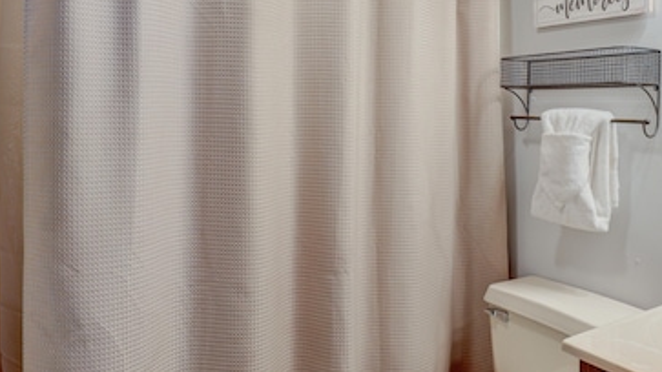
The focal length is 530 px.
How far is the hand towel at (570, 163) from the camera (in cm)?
145.3
